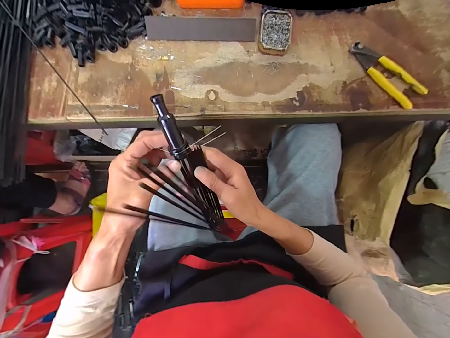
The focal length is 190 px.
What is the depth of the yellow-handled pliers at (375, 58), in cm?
37.9
